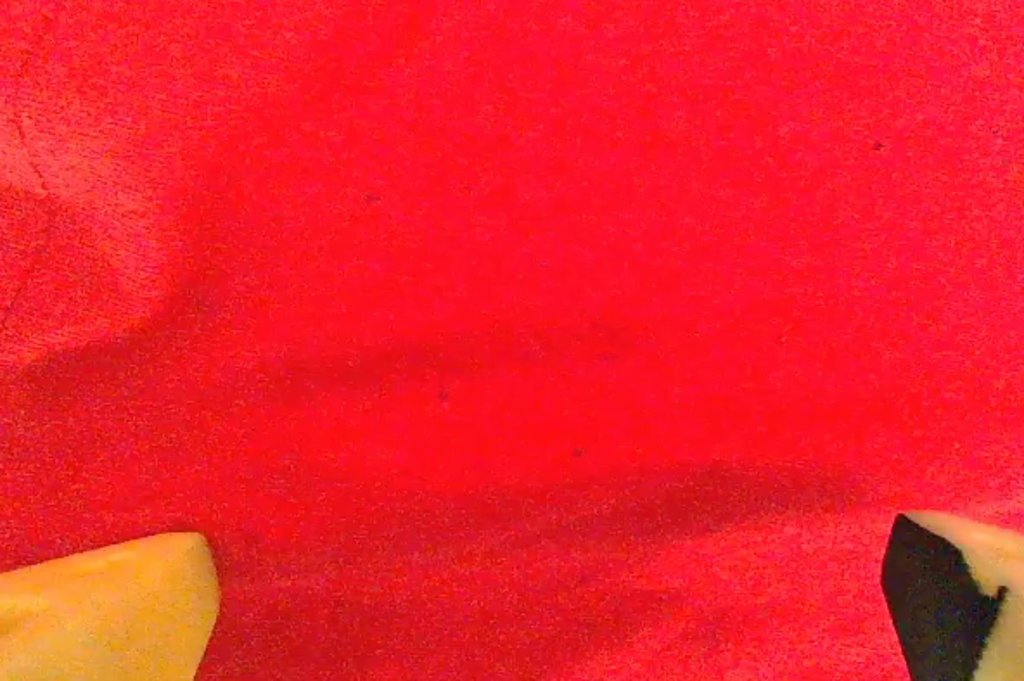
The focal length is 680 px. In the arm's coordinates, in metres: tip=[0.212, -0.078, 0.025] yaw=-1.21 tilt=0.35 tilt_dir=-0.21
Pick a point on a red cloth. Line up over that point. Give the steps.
Red cloth: at (530, 260)
Going straight down, the gripper lands at: (536, 520)
Gap right in the image ≈ 0.001 m
Gap up in the image ≈ 0.038 m
Image right, in the arm's axes = (cos(yaw), sin(yaw)) = (cos(-1.21), sin(-1.21)) = (0.353, -0.936)
Image up, in the arm's axes = (-sin(yaw), cos(yaw)) = (0.936, 0.353)
Move = gap right × image right + gap up × image up = 0.001 × (0.353, -0.936) + 0.038 × (0.936, 0.353) = (0.036, 0.012) m
Goal = tip + move = (0.212, -0.078) + (0.036, 0.012) = (0.248, -0.066) m
Length of the move = √(0.036² + 0.012²) = 0.038 m
Lined up already (within 0.02 m)? 0.038 ≥ 0.02, so no
